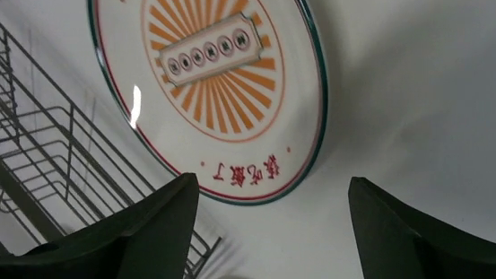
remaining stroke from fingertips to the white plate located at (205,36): 11.7 cm.
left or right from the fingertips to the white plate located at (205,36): Left.
